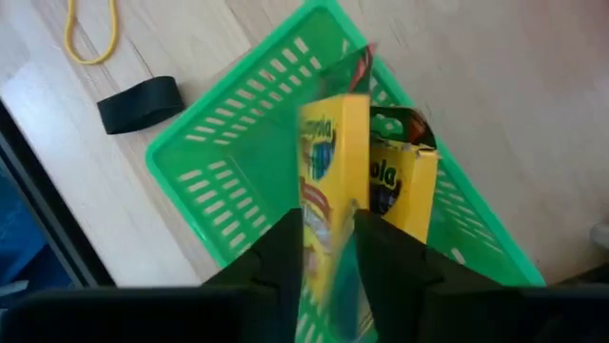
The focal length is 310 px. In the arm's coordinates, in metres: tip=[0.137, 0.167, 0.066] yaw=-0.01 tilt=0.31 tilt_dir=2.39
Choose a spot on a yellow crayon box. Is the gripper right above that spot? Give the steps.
Yellow crayon box: at (327, 163)
Spot straight below the gripper: (333, 222)
Offset right in the image ≈ -0.003 m
Offset up in the image ≈ 0.020 m
Image right, in the arm's axes = (cos(yaw), sin(yaw)) = (cos(-0.01), sin(-0.01)) = (1.000, -0.010)
Image up, in the arm's axes = (-sin(yaw), cos(yaw)) = (0.010, 1.000)
Move = offset right × image right + offset up × image up = -0.003 × (1.000, -0.010) + 0.020 × (0.010, 1.000) = (-0.003, 0.020) m
New position = tip + move = (0.137, 0.167) + (-0.003, 0.020) = (0.134, 0.187) m
Distance to move = √((-0.003)² + 0.020²) = 0.02022 m
Lined up (within 0.02 m)? 0.02022 ≥ 0.02, so no
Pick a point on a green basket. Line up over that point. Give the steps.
Green basket: at (238, 124)
Spot straight below the gripper: (333, 222)
Offset right in the image ≈ -0.061 m
Offset up in the image ≈ 0.033 m
Image right, in the arm's axes = (cos(yaw), sin(yaw)) = (cos(-0.01), sin(-0.01)) = (1.000, -0.010)
Image up, in the arm's axes = (-sin(yaw), cos(yaw)) = (0.010, 1.000)
Move = offset right × image right + offset up × image up = -0.061 × (1.000, -0.010) + 0.033 × (0.010, 1.000) = (-0.061, 0.034) m
New position = tip + move = (0.137, 0.167) + (-0.061, 0.034) = (0.076, 0.201) m
Distance to move = √((-0.061)² + 0.034²) = 0.070 m
Lined up before the move (within 0.02 m)? 0.070 ≥ 0.02, so no
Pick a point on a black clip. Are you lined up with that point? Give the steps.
Black clip: at (141, 103)
Spot straight below the gripper: (333, 222)
Offset right in the image ≈ -0.125 m
Offset up in the image ≈ 0.046 m
Image right, in the arm's axes = (cos(yaw), sin(yaw)) = (cos(-0.01), sin(-0.01)) = (1.000, -0.010)
Image up, in the arm's axes = (-sin(yaw), cos(yaw)) = (0.010, 1.000)
Move = offset right × image right + offset up × image up = -0.125 × (1.000, -0.010) + 0.046 × (0.010, 1.000) = (-0.125, 0.047) m
New position = tip + move = (0.137, 0.167) + (-0.125, 0.047) = (0.012, 0.214) m
Distance to move = √((-0.125)² + 0.047²) = 0.134 m
Lined up (within 0.02 m)? 0.134 ≥ 0.02, so no
